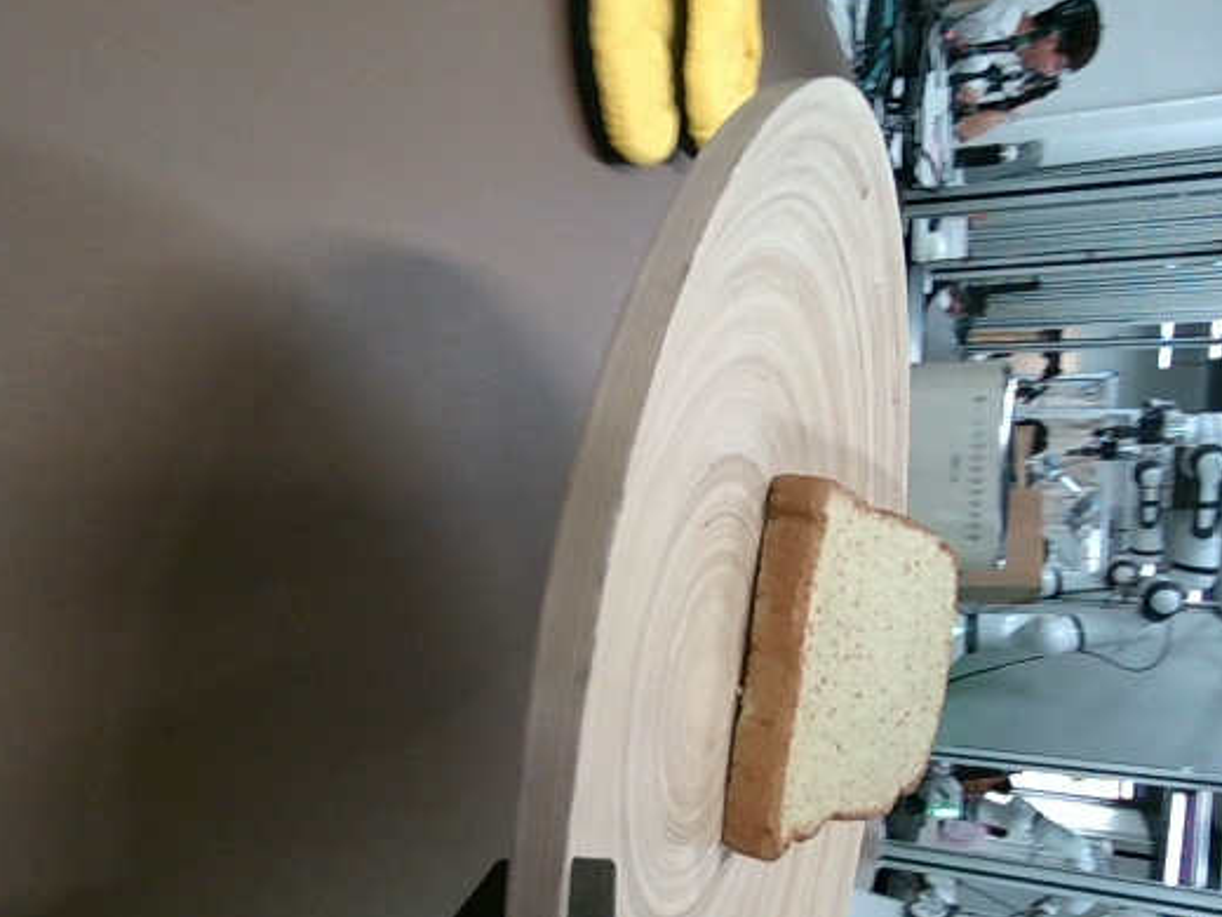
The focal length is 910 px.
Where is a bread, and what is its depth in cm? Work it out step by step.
Location: (856, 586)
Edges: (824, 825), (869, 506)
Size in the image = √((869 - 824)² + (825 - 506)²) = 322 px
True size ≈ 9.0 cm
Depth = focal length · true size / size in the image = 910 · 9.0 / 322 = 25.4 cm
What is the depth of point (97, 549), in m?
0.174
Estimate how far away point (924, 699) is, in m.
0.292
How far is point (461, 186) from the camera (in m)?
0.285
